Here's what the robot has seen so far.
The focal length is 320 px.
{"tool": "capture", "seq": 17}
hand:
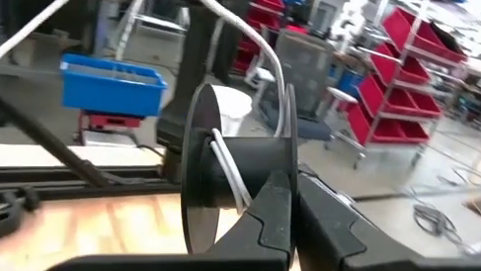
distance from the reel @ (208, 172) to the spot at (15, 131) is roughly 2.37m
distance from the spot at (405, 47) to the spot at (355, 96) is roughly 0.73m
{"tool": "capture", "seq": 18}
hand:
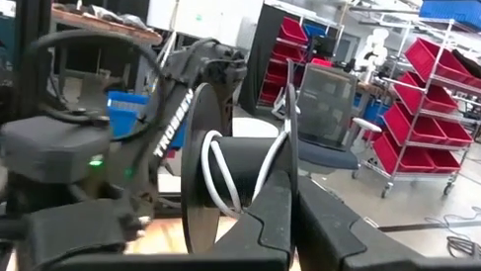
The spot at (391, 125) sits 3.21m from the camera.
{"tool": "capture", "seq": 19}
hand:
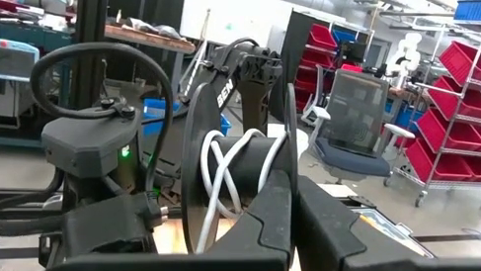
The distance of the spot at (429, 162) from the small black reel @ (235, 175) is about 3.39m.
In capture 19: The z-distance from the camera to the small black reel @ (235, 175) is 0.12m.
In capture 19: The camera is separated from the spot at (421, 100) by 3.29m.
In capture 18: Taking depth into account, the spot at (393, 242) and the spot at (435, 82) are 3.44m apart.
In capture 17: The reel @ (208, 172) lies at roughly 0.12m from the camera.
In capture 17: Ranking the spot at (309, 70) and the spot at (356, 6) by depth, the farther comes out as the spot at (356, 6).
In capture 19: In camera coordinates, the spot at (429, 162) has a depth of 2.97m.
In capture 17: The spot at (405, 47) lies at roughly 2.79m from the camera.
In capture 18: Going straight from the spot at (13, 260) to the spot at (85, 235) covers 0.38m.
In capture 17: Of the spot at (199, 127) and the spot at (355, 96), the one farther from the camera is the spot at (355, 96).
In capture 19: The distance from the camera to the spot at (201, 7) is 4.60m.
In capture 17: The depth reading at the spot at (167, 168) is 0.62m.
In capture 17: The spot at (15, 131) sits 2.05m from the camera.
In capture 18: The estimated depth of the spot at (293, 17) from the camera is 5.12m.
